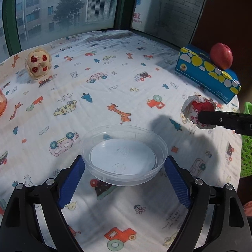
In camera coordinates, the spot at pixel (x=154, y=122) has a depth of 21.1 cm.
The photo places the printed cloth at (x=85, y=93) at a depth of 22.9 cm.
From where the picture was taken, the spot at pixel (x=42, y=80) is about 24.1 cm away.
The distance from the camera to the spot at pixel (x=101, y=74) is 27.2 cm.
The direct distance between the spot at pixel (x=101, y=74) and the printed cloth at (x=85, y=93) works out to 7.7 cm.
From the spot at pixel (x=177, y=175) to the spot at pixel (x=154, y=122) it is 13.5 cm.
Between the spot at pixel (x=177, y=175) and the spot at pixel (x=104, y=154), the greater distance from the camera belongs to the spot at pixel (x=104, y=154).
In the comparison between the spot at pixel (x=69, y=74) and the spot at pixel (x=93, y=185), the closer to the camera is the spot at pixel (x=93, y=185).
